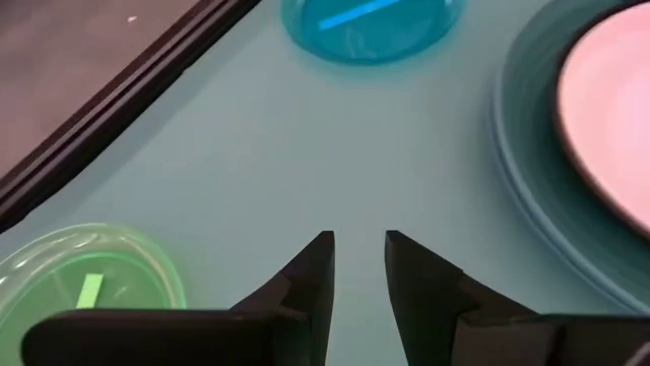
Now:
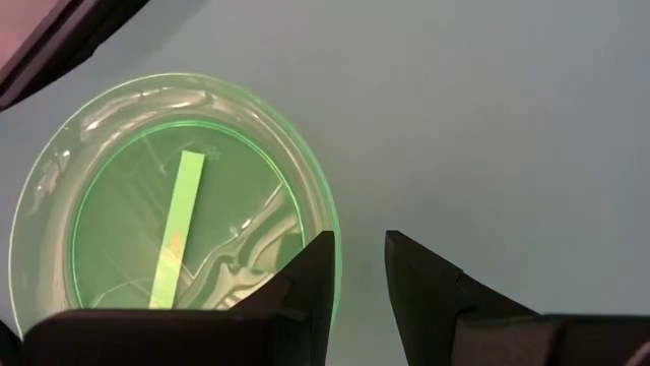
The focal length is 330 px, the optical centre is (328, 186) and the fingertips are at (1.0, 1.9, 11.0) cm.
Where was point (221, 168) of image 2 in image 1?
[115, 282]
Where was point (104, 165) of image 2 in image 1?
[21, 295]
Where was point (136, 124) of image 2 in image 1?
[49, 263]
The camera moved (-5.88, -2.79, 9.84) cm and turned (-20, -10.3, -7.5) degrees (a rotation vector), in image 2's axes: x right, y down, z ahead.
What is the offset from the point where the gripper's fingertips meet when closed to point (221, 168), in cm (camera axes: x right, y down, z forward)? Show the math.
Same point in image 1: (115, 282)
Lens distortion: small, but the point shifts too little to triangulate reliably
Depth ≈ 15.0 cm
Right of the camera = (x − centre x) × depth ÷ focal length = (221 − 328) × 15.0 ÷ 330 = -4.9 cm
Down from the camera = (y − centre y) × depth ÷ focal length = (168 − 186) × 15.0 ÷ 330 = -0.8 cm
Offset = (right, down, depth) − fingertips = (-4.9, -0.8, 15.0) − (1.0, 1.9, 11.0) = (-5.9, -2.7, 4.0) cm
Would closing now pinch that exact spot? no
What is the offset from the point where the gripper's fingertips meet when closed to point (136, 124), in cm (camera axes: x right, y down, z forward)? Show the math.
Same point in image 1: (49, 263)
Lens distortion: small, but the point shifts too little to triangulate reliably
Depth ≈ 16.1 cm
Right of the camera = (x − centre x) × depth ÷ focal length = (136 − 328) × 16.1 ÷ 330 = -9.4 cm
Down from the camera = (y − centre y) × depth ÷ focal length = (124 − 186) × 16.1 ÷ 330 = -3.0 cm
Offset = (right, down, depth) − fingertips = (-9.4, -3.0, 16.1) − (1.0, 1.9, 11.0) = (-10.4, -4.9, 5.1) cm
Would closing now pinch that exact spot? no
